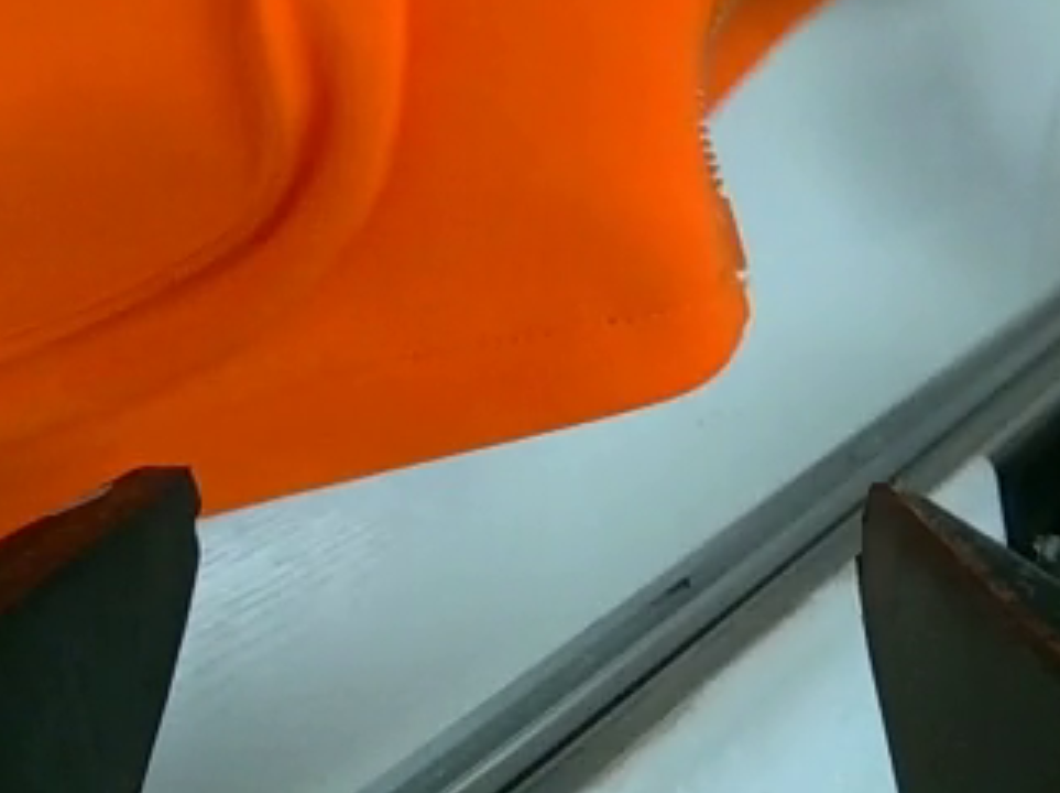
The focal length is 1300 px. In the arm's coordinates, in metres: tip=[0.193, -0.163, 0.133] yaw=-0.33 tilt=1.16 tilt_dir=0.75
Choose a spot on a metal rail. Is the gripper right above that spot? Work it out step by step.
Metal rail: at (605, 665)
Where the gripper would land: (42, 479)
Offset right in the picture: about 0.155 m
Offset up in the picture: about -0.052 m
Picture right, in the arm's axes = (cos(yaw), sin(yaw)) = (cos(-0.33), sin(-0.33)) = (0.946, -0.324)
Picture up, in the arm's axes = (-sin(yaw), cos(yaw)) = (0.324, 0.946)
Move = offset right * picture right + offset up * picture up = 0.155 * (0.946, -0.324) + (-0.052) * (0.324, 0.946) = (0.130, -0.099) m
Goal = tip + move = (0.193, -0.163) + (0.130, -0.099) = (0.323, -0.262) m
Length of the move = sqrt(0.130^2 + (-0.099)^2) = 0.163 m
Lined up (within 0.02 m)? 0.163 >= 0.02, so no
